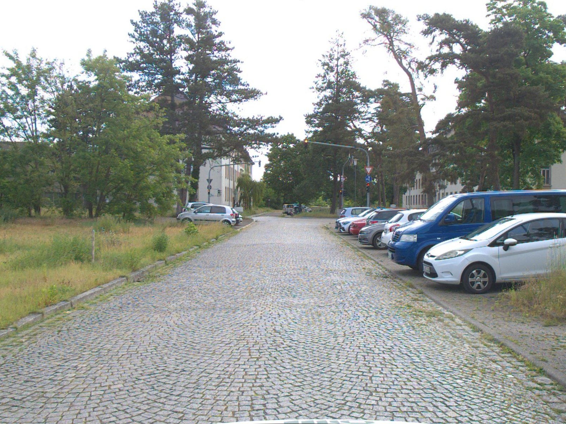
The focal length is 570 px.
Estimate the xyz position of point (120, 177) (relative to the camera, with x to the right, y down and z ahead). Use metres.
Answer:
(-9.32, -1.90, 33.06)

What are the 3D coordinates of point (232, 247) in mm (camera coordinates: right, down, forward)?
(-1871, 1267, 21284)

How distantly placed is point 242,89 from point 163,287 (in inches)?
2039

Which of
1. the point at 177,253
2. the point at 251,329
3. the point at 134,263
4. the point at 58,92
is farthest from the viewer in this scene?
the point at 58,92

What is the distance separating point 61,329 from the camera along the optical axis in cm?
764

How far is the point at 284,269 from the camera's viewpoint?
14108 mm

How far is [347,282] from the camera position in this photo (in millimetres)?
12100

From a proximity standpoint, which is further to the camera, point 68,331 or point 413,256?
point 413,256

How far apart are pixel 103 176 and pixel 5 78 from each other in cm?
833

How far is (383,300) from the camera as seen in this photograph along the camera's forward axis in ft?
32.6

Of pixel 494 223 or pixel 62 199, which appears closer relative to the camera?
pixel 494 223

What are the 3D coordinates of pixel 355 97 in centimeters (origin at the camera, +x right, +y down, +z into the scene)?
(982, -1481, 7732)

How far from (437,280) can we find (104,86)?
2688 cm

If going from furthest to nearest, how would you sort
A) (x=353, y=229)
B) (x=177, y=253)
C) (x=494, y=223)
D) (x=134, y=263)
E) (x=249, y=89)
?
(x=249, y=89)
(x=353, y=229)
(x=177, y=253)
(x=134, y=263)
(x=494, y=223)

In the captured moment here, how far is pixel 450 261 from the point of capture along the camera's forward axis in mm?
11071

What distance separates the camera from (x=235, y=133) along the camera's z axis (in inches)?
2304

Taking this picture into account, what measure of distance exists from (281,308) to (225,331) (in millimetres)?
1794

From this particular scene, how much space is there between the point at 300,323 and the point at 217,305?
1982 mm

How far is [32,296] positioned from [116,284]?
227 centimetres

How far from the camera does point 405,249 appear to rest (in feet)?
44.2

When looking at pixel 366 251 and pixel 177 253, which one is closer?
pixel 177 253

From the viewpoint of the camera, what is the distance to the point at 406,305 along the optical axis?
9.47 m

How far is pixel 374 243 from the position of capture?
21.9 metres
